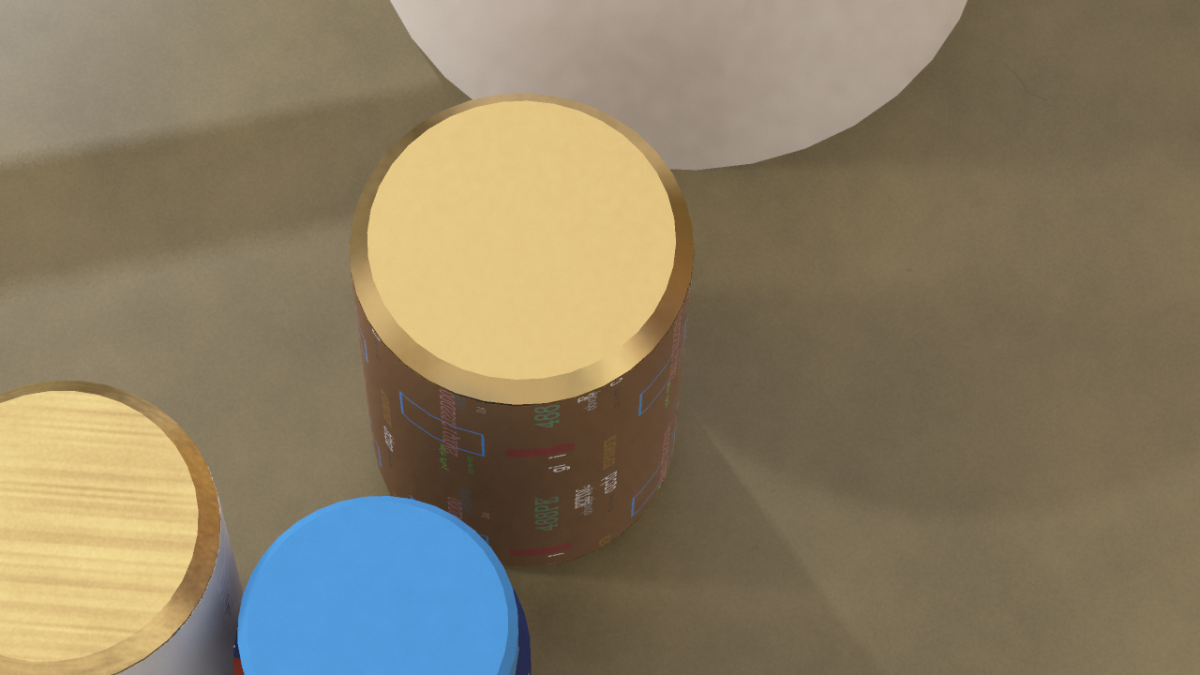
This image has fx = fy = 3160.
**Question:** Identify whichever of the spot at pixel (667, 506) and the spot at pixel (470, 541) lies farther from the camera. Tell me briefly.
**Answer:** The spot at pixel (667, 506) is farther.

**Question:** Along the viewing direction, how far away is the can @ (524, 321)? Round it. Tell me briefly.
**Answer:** Estimated at 67 centimetres.

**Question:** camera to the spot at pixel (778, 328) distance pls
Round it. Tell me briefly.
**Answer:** 79 centimetres.

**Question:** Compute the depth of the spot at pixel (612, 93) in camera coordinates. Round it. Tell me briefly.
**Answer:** It's roughly 77 centimetres from the lens.

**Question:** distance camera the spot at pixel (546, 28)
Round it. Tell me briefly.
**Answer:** Around 75 centimetres.

